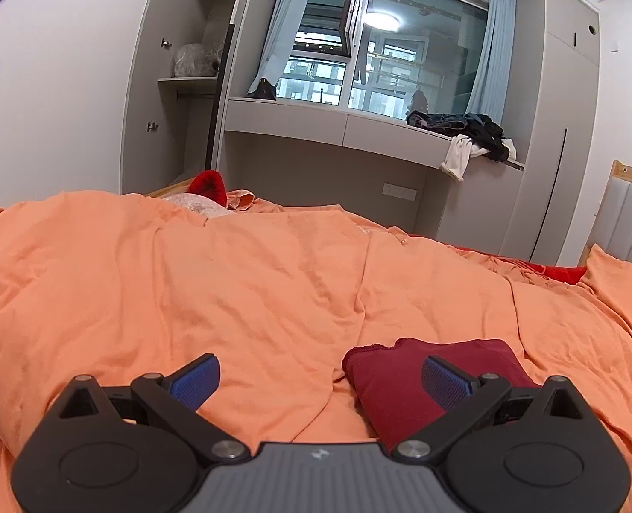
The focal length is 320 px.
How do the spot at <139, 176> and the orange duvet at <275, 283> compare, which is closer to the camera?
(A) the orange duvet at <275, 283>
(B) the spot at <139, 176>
(A) the orange duvet at <275, 283>
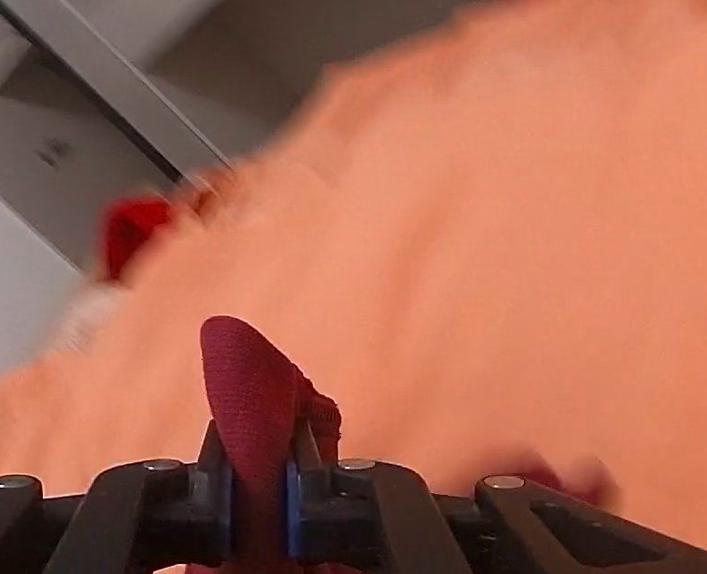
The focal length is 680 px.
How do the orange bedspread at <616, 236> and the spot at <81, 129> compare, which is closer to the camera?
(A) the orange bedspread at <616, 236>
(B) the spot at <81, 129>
(A) the orange bedspread at <616, 236>
